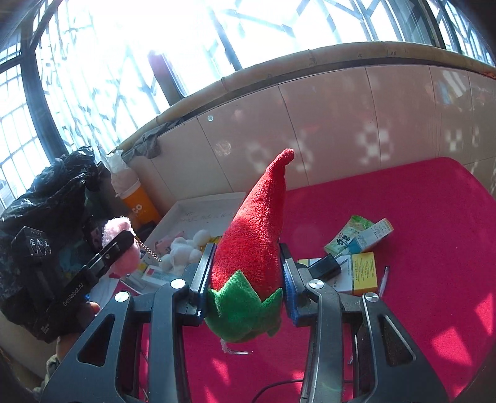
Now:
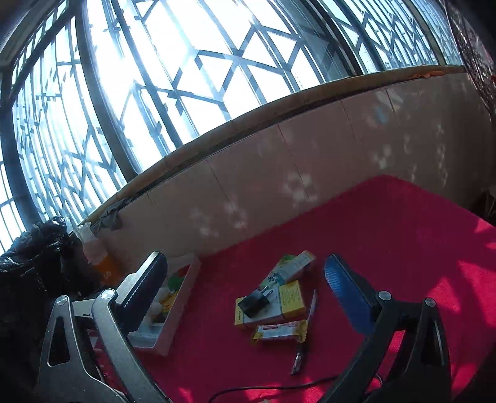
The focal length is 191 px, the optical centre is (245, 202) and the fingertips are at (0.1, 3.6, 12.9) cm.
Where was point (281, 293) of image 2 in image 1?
[354, 264]
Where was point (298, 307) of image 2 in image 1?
[371, 285]
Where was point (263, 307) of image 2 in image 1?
[334, 277]
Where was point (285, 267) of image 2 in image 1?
[363, 234]
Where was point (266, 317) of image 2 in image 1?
[334, 289]
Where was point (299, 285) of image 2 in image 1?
[374, 259]
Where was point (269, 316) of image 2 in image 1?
[339, 290]
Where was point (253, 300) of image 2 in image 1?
[326, 268]
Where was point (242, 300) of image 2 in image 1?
[315, 265]
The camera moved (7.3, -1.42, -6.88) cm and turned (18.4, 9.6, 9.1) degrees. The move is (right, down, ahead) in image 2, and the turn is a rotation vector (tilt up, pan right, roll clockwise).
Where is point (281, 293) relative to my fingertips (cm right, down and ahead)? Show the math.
Same point in image 1: (354, 264)
Lens distortion: too large to triangulate
Depth: about 28.0 cm
Right of the camera: about 5.8 cm
Down from the camera: about 14.7 cm
From the fingertips = (right, down, depth) - fingertips = (5.8, 14.7, 28.0) - (0.1, 3.6, 12.9) = (5.7, 11.1, 15.1) cm
Between the fingers? no
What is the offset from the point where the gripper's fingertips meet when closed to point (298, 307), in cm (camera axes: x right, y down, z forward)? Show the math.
Same point in image 1: (371, 285)
Lens distortion: too large to triangulate
Depth: about 24.4 cm
Right of the camera: about 7.8 cm
Down from the camera: about 15.4 cm
From the fingertips = (right, down, depth) - fingertips = (7.8, 15.4, 24.4) - (0.1, 3.6, 12.9) = (7.7, 11.8, 11.5) cm
Between the fingers? no
